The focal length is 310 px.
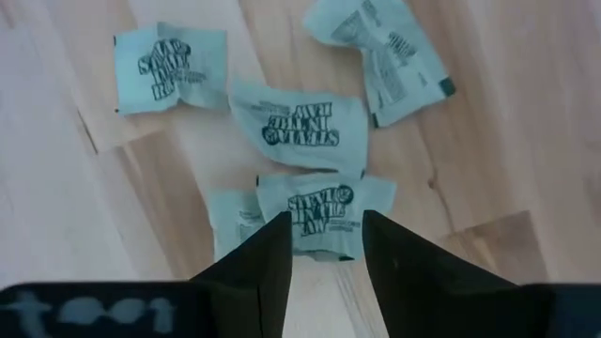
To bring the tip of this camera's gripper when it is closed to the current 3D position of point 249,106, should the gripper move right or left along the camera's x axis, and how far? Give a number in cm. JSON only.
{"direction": "left", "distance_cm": 3.1}

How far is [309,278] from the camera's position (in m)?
0.13

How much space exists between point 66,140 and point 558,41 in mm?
200

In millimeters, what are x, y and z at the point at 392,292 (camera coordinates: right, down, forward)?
(24, 32, 80)

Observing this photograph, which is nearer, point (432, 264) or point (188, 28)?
point (432, 264)

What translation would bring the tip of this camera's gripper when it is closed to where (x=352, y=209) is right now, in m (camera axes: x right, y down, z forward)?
(0.009, -0.005, 0.005)

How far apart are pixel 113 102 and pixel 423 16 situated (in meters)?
0.13

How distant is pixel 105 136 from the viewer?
0.13 metres

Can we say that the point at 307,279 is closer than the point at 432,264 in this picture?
No

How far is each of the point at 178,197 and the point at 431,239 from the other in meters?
0.10

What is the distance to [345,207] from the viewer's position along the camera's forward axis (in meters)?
0.12

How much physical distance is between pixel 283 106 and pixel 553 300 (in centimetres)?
9.8

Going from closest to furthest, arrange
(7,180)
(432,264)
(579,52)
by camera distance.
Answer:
(432,264)
(579,52)
(7,180)

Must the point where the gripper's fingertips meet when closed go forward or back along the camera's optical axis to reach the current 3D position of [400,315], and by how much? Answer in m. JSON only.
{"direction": "back", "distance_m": 0.033}

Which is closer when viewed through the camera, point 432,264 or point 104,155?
point 432,264

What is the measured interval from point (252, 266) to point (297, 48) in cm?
8.7

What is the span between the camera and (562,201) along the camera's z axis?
11.8cm

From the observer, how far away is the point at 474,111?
116 millimetres

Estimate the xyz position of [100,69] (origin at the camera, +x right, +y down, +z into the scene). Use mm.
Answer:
(-84, -42, 125)

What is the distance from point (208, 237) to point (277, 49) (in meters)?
0.08

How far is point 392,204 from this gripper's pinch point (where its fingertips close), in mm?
29

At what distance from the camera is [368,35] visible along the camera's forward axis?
11.2 cm

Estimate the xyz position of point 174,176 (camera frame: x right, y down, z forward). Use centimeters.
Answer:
(-5.4, 0.2, 12.7)

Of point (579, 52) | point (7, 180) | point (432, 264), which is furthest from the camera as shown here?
point (7, 180)

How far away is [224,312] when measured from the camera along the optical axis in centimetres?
3.8

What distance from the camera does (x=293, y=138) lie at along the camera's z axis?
0.12 meters

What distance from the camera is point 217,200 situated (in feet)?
0.39
